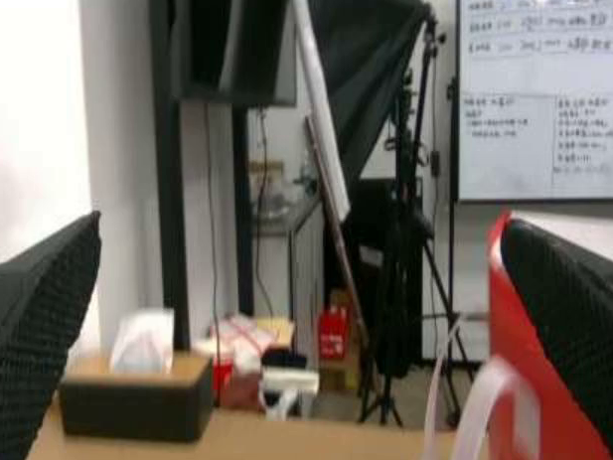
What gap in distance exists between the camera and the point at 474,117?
249.7 cm

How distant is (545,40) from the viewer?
240.7 centimetres

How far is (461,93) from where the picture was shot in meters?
2.467

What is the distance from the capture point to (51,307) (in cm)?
8.9

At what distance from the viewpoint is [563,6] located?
7.788 feet

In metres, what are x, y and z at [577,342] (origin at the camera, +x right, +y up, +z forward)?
(0.054, -0.017, 0.102)

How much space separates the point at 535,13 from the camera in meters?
2.383

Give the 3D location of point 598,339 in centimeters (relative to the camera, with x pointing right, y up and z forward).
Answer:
(5.4, -1.5, 9.6)

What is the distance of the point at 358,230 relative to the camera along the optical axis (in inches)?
108.06

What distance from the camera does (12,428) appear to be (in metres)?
0.077

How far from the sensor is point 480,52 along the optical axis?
242.2 centimetres
